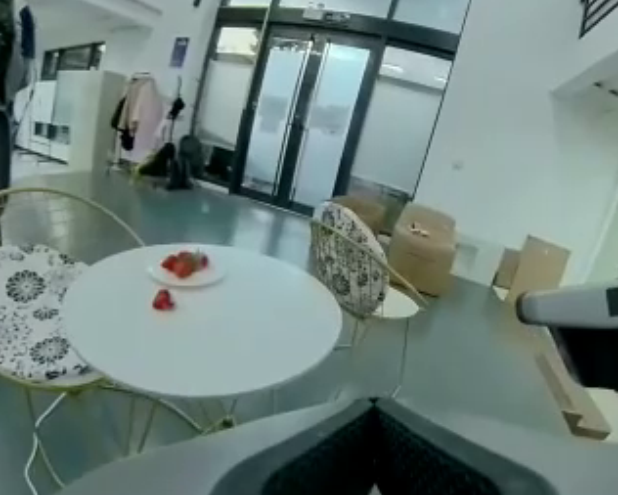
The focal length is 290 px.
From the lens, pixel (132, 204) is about 317.6 cm away.
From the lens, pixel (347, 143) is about 371.4 cm away.
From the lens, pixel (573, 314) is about 14.5 cm away.
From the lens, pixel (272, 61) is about 382.1 cm away.
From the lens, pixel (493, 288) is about 303.8 cm away.
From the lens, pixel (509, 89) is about 260.3 cm away.
